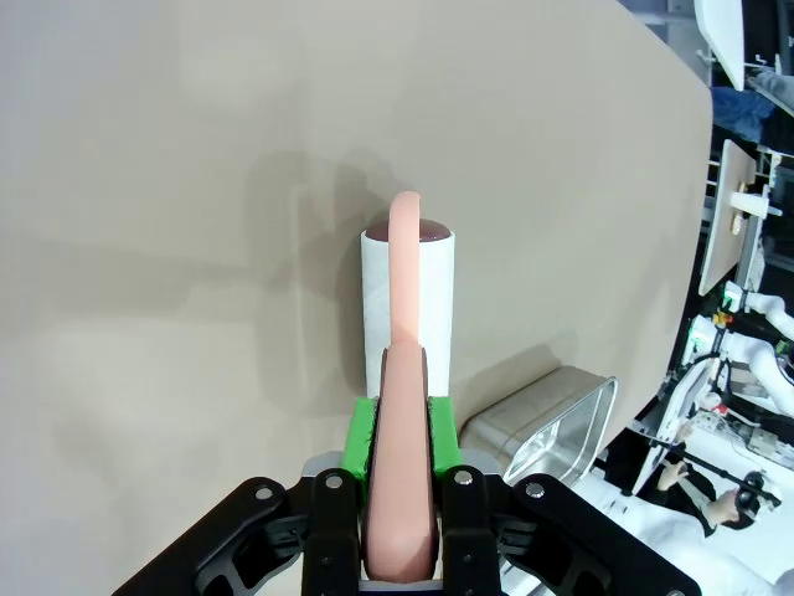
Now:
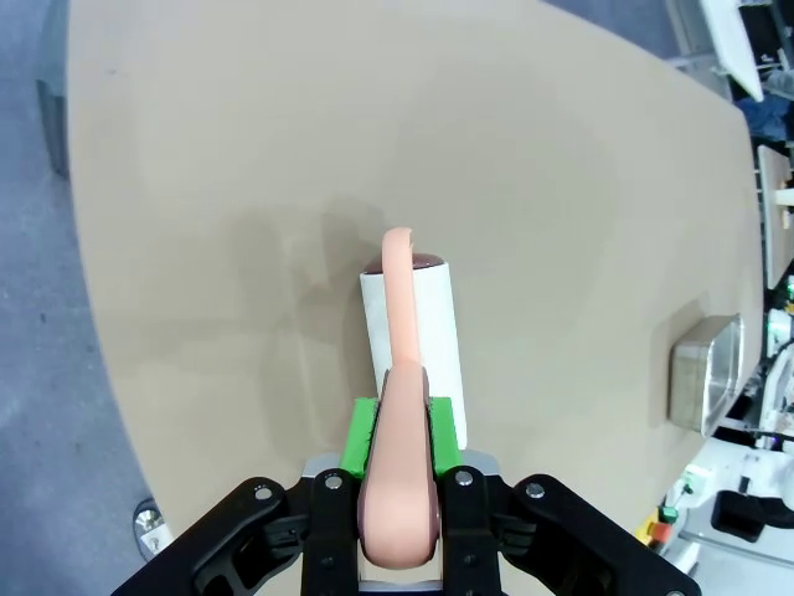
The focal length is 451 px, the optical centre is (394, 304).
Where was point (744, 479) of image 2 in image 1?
hidden
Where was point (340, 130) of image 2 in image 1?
out of view
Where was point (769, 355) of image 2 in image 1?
[684, 363]
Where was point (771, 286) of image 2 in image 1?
[702, 291]
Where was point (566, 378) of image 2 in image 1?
[161, 492]
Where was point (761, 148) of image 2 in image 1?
[727, 142]
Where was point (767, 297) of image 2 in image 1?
[693, 303]
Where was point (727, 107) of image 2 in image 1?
[689, 75]
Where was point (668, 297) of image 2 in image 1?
[472, 346]
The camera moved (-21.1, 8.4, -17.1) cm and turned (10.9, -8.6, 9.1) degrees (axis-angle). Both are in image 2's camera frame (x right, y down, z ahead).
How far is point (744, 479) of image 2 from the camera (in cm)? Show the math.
In image 1: hidden, so can't triangulate
Depth by eye ~ 73.8 cm
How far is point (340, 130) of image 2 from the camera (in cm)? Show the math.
In image 1: out of view, so can't triangulate
Depth by eye ~ 23.1 cm
